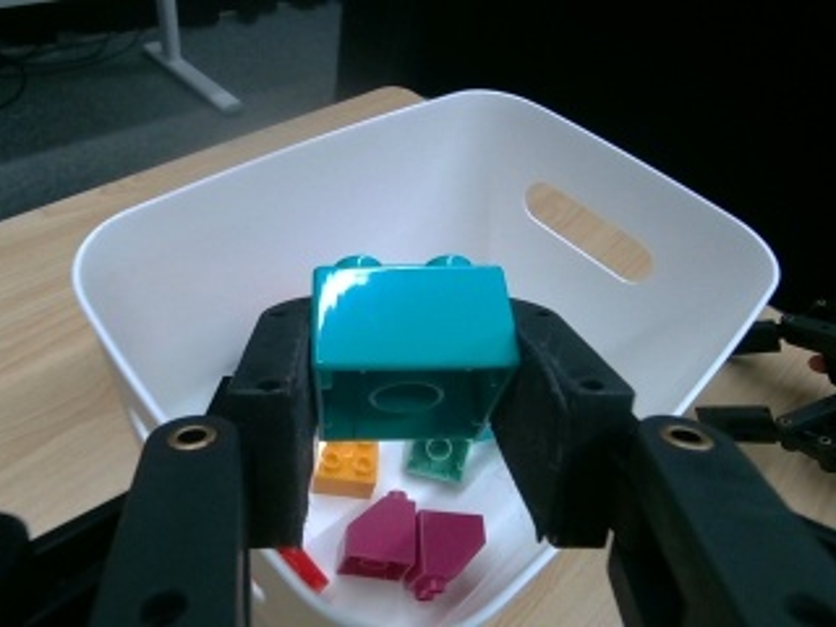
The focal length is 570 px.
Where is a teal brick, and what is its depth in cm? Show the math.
Location: (414, 351)
Edges: (314, 351), (518, 351)
Apparent span = 518 - 314 = 204 px
Actual span ≈ 3.2 cm
Distance from the camera = focal length * actual span / apparent span = 570 * 3.2 / 204 = 8.9 cm
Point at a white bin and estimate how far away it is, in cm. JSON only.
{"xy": [628, 197], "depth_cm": 29.2}
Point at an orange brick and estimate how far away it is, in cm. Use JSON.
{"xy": [346, 468], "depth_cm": 28.7}
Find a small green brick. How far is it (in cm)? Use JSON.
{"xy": [437, 458], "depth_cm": 30.2}
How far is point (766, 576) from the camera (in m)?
0.048
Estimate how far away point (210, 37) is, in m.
2.093
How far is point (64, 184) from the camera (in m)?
1.426
